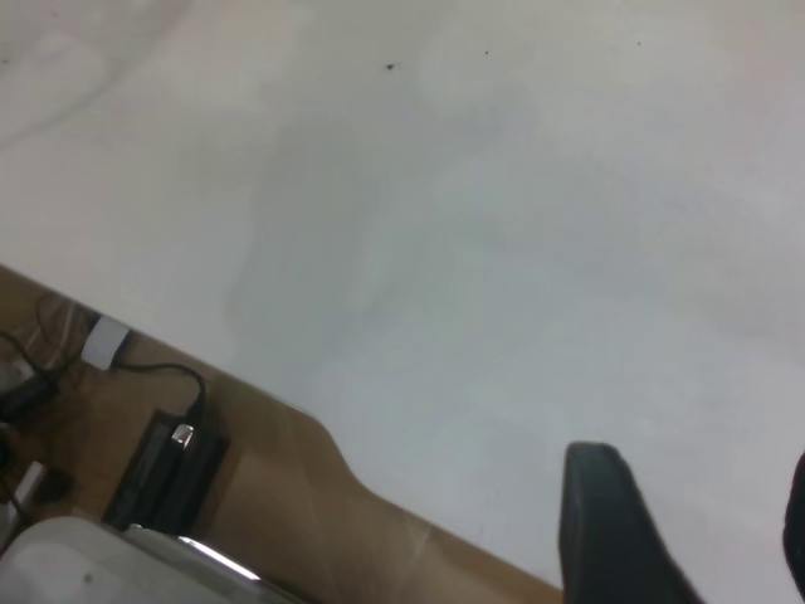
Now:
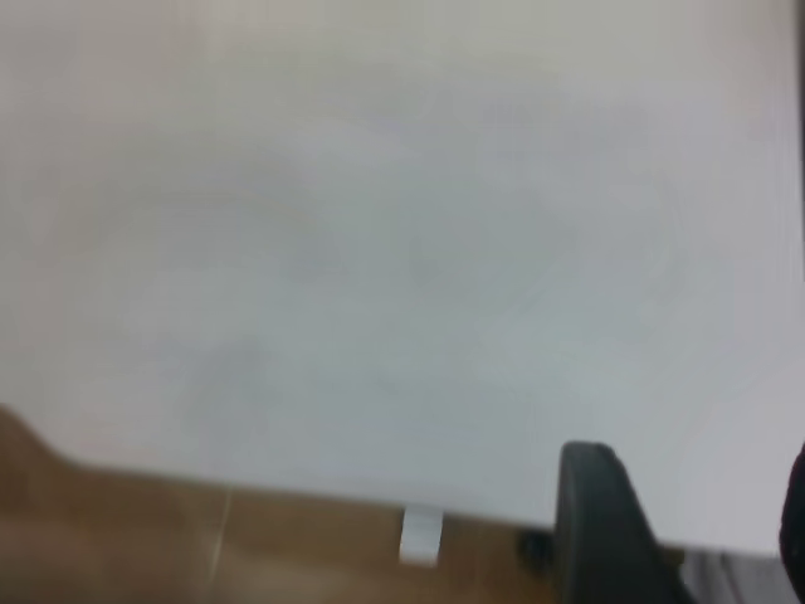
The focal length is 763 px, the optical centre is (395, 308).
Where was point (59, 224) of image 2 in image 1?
[392, 289]
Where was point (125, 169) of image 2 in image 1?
[456, 251]
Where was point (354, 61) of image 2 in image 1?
[694, 187]
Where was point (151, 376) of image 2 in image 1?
[437, 444]
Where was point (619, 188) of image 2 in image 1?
out of view
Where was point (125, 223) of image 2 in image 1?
[445, 300]
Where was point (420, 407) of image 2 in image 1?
[682, 552]
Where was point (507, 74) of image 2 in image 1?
out of view
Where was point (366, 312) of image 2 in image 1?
[648, 441]
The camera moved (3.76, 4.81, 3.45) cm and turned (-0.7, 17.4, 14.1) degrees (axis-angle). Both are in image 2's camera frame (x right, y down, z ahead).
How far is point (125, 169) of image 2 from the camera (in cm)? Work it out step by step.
Same point in image 1: (456, 251)
Lens distortion: small
Corrected for the turn = (456, 251) rotated by (0.7, -17.4, -14.1) degrees = (206, 256)
Shift in y = 256 - 169 = 87 px
Pixels from centre = 256 - 308 = -52 px
Depth = (focal length * move down - pixels from centre * move ahead) / shift = (763 * 4.81 - (-52) * 3.45) / 87 = (3670.03 - (-179.4)) / 87 = 3849.43 / 87 = 44.2 cm
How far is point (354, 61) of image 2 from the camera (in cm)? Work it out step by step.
Same point in image 1: (694, 187)
Lens distortion: small
Corrected for the turn = (694, 187) rotated by (0.7, -17.4, -14.1) degrees = (414, 147)
Shift in y = 147 - 61 = 86 px
Pixels from centre = 147 - 308 = -161 px
Depth = (focal length * move down - pixels from centre * move ahead) / shift = (763 * 4.81 - (-161) * 3.45) / 86 = (3670.03 - (-555.45)) / 86 = 4225.48 / 86 = 49.1 cm
